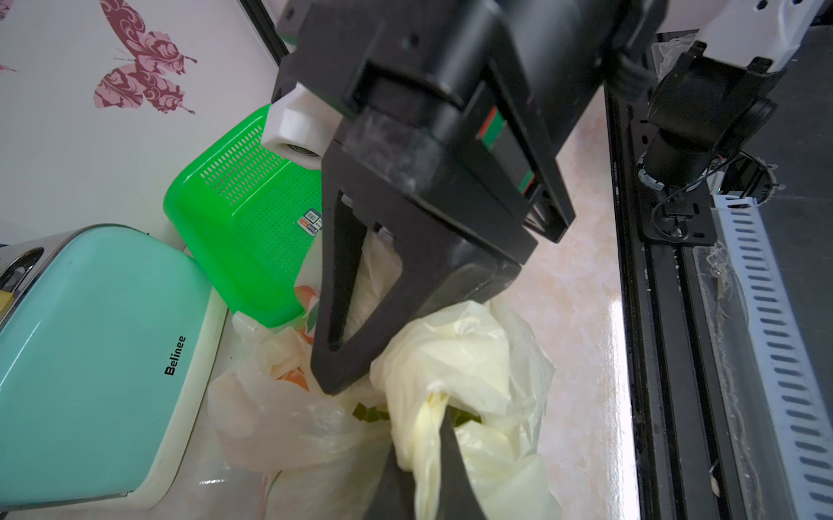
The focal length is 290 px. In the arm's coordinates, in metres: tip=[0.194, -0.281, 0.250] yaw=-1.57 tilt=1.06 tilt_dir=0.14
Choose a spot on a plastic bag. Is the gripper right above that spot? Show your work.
Plastic bag: at (473, 350)
Spot straight below the gripper: (419, 413)
Offset right in the image ≈ 0.020 m
Offset up in the image ≈ 0.013 m
Image right, in the arm's axes = (cos(yaw), sin(yaw)) = (cos(-1.57), sin(-1.57)) = (0.001, -1.000)
Image up, in the arm's axes = (-sin(yaw), cos(yaw)) = (1.000, 0.001)
Move = offset right × image right + offset up × image up = 0.020 × (0.001, -1.000) + 0.013 × (1.000, 0.001) = (0.013, -0.020) m
Target = tip + move = (0.194, -0.281) + (0.013, -0.020) = (0.207, -0.301) m
Distance to move = √(0.013² + (-0.020)²) = 0.024 m
Lined up (within 0.02 m)? 0.024 ≥ 0.02, so no
